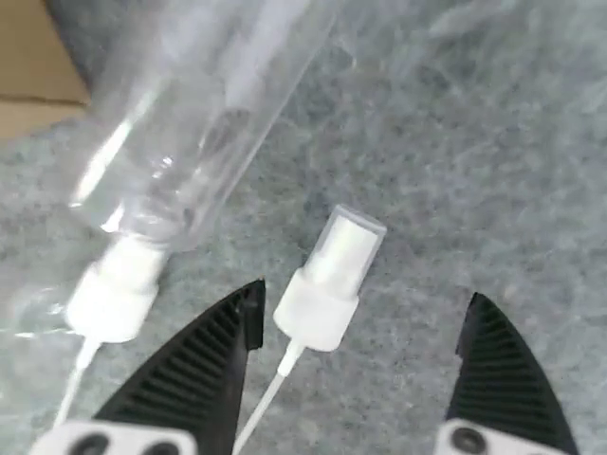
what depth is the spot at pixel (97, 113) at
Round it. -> around 13 cm
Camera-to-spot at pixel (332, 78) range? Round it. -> around 13 cm
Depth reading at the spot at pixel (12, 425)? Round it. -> around 17 cm
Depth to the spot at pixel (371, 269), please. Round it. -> around 14 cm
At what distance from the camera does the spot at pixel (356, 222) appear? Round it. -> around 13 cm
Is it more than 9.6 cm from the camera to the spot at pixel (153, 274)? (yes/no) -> yes
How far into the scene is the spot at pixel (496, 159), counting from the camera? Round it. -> around 13 cm
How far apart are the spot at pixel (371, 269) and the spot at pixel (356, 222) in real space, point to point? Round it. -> around 2 cm
